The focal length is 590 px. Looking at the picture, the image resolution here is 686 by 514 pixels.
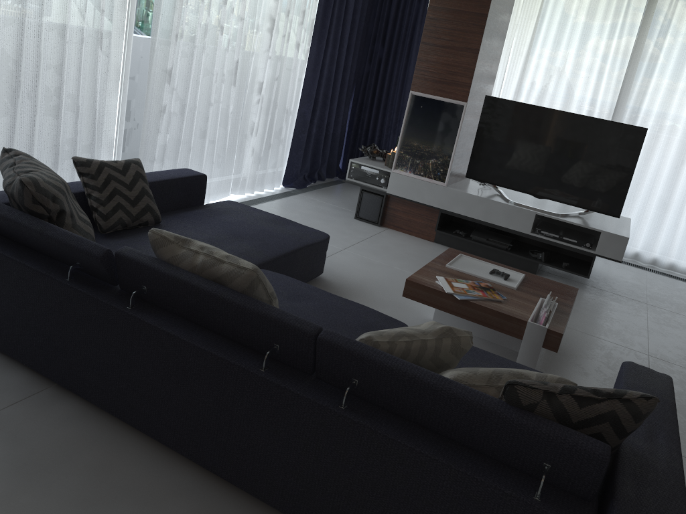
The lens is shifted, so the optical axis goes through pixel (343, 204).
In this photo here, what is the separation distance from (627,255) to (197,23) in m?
4.46

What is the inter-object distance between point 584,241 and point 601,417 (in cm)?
315

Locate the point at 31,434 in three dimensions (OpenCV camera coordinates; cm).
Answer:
(-104, 77, 197)

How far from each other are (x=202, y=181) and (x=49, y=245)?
5.38 ft

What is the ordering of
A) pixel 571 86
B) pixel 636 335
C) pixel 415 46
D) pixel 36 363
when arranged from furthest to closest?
pixel 415 46 > pixel 571 86 > pixel 636 335 > pixel 36 363

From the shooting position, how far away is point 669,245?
5564 mm

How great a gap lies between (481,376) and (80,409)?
4.72ft

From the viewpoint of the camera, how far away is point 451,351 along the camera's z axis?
1.83 metres

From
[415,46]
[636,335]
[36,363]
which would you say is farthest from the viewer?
[415,46]

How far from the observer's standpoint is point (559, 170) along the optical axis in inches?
184

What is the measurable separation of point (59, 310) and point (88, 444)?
0.48m

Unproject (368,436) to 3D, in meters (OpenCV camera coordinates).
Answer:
(0.07, 0.64, 1.63)

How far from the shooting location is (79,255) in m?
2.09

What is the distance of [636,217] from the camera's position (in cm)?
568

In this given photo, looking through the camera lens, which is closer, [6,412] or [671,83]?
[6,412]

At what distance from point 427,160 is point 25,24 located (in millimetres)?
3060

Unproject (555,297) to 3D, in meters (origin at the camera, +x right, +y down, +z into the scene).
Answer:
(1.17, 0.51, 3.24)

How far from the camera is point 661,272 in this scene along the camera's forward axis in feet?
18.1

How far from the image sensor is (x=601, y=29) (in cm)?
559

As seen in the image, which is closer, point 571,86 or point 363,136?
point 571,86

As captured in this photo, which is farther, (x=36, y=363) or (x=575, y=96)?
(x=575, y=96)

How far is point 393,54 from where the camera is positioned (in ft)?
21.1

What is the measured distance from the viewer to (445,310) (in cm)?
301
